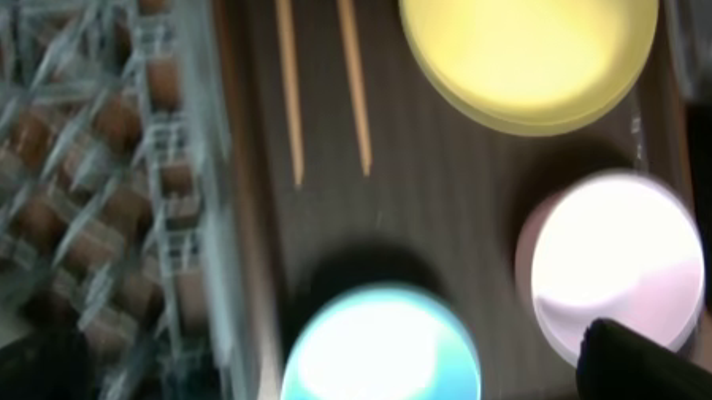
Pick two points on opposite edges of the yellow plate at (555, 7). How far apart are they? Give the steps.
Real size ≈ 18.1 cm
Edge pixels: (401, 7), (657, 7)
Apparent size = 657 − 401 = 256 px
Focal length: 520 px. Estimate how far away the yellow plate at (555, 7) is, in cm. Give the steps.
Distance from the camera = focal length × real size ÷ apparent size = 520 × 18.1 ÷ 256 = 36.8 cm
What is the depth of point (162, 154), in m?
0.318
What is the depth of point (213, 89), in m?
0.296
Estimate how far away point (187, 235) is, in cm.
32.1
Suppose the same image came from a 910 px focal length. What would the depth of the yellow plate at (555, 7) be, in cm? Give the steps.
Distance from the camera = focal length × real size ÷ apparent size = 910 × 18.1 ÷ 256 = 64.3 cm
